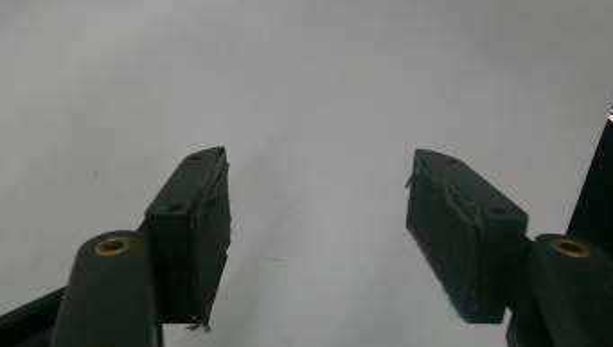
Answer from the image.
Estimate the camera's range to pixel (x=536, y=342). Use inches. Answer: Pixel (x=536, y=342) sits about 2.8 in away.
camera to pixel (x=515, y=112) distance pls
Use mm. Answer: 228 mm or so.
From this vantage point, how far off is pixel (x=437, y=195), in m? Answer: Pixel (x=437, y=195) sits about 0.096 m away.
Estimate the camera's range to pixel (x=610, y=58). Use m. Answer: 0.271 m or so.
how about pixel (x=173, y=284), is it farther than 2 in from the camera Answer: Yes.
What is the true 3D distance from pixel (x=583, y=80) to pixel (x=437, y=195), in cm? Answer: Just about 22.5 cm.
